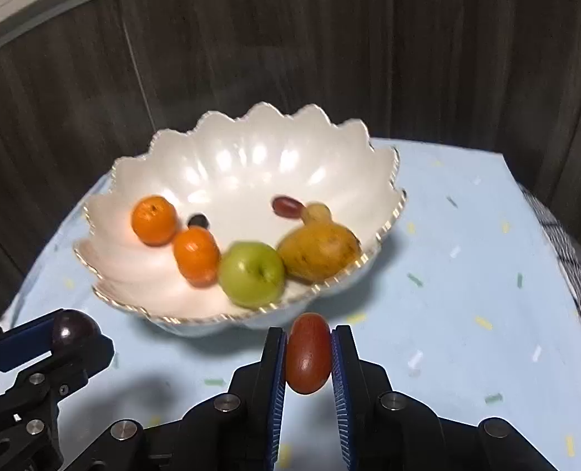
Operator: How far does the spot at pixel (269, 317) lie from the point of view of this shot? Answer in cm.
Robot: About 18.8 centimeters.
Operator: For the spot at pixel (414, 251) and the spot at pixel (564, 451), whose distance to the camera is larger?
Robot: The spot at pixel (414, 251).
Operator: What depth would a depth sensor at the camera report for the spot at pixel (571, 284)? Answer in cm.
Robot: About 22.3 centimeters.
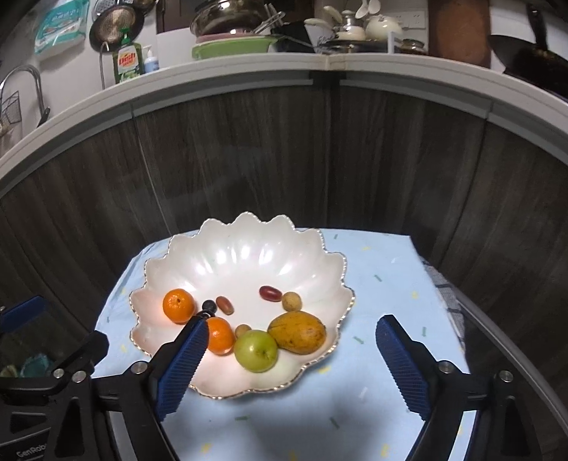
Operator: How far does the spot at pixel (327, 135) lie from the point of view of this shot? Answer in cm.
Robot: About 57.2 centimeters.
Operator: For the spot at pixel (309, 114) and the spot at pixel (222, 276), whose distance to the camera is larger?
Robot: The spot at pixel (309, 114).
Operator: What depth would a depth sensor at the camera report for the spot at pixel (476, 330)? Answer in cm.
Robot: About 31.8 centimeters.
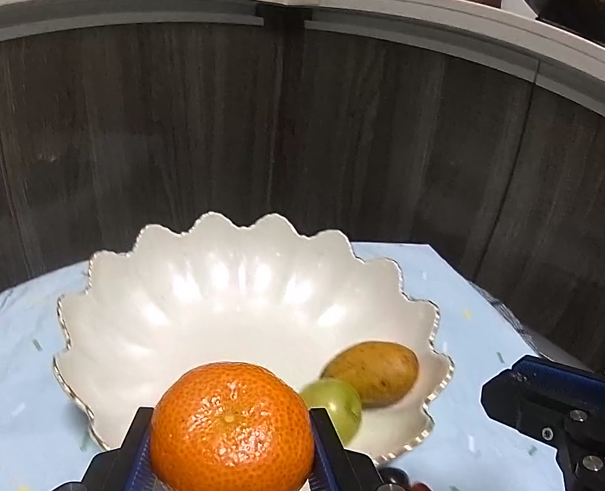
Operator: How far does the spot at pixel (325, 187) lie from the point of view of this shot? Answer in cm.
Robot: About 64.6 centimeters.
Operator: For the spot at pixel (319, 415) and the spot at pixel (167, 342), whose distance to the camera is larger?
Robot: The spot at pixel (167, 342).
Operator: What depth would a depth sensor at the camera report for the spot at pixel (165, 269)? Answer in cm.
Robot: About 33.9 centimeters.
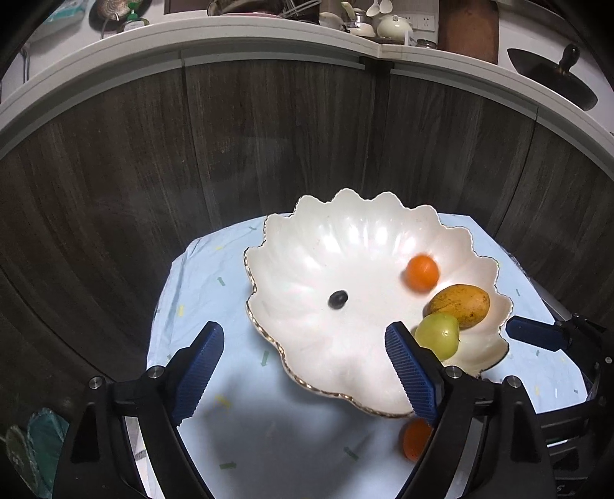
Operator: How far does the spot at pixel (419, 213) lie from the point of view of this shot? Answer in cm.
Robot: About 29.3 centimeters.
Operator: For the spot at pixel (358, 136) and the spot at pixel (347, 98), whose distance to the camera is larger?
Robot: The spot at pixel (358, 136).
Operator: What depth would a depth sensor at the camera report for the spot at pixel (168, 301)? Answer in cm.
Robot: About 24.0 centimeters.
